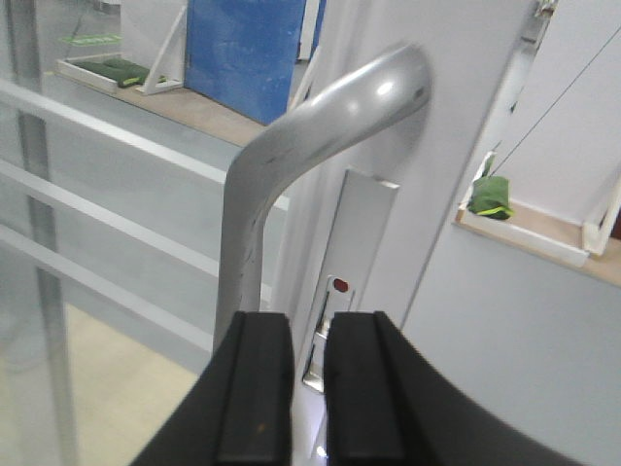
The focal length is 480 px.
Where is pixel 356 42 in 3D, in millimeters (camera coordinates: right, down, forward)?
(22, -94, 234)

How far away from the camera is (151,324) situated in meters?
0.386

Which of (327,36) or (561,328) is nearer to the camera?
(327,36)

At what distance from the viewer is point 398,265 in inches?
10.66

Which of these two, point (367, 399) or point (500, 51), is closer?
point (367, 399)

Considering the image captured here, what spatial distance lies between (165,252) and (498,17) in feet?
0.836

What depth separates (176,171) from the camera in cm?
30.8

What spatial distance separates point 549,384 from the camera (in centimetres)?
151.8

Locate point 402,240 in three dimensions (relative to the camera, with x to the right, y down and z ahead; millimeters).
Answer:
(51, 4, 264)

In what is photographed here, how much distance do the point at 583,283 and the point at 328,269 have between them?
2.161 m

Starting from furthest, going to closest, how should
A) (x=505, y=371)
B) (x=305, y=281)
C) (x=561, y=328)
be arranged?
(x=561, y=328)
(x=505, y=371)
(x=305, y=281)

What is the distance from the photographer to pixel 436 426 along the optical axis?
0.235 feet

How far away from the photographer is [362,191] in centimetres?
25.9

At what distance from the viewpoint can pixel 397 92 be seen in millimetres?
211

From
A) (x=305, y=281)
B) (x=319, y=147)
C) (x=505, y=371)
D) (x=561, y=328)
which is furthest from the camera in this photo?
(x=561, y=328)

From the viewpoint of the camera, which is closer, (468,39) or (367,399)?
(367,399)

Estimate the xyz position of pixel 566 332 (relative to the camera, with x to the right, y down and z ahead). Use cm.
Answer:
(92.7, 35.9, 176.9)

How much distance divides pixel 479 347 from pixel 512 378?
0.137m

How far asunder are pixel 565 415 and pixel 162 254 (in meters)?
1.459

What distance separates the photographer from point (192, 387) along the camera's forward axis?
0.085 metres

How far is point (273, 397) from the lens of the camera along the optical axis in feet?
0.266

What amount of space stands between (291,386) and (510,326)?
182.0 centimetres

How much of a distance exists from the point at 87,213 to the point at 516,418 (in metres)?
1.368
